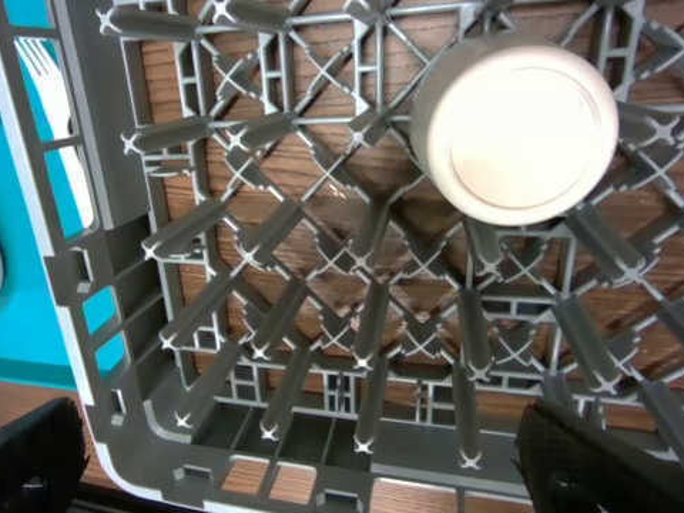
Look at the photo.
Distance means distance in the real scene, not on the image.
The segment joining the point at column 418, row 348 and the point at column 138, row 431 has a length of 19.1 cm.
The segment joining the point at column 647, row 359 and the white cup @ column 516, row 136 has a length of 20.8 cm.
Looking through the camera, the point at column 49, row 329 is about 37.0 cm away.
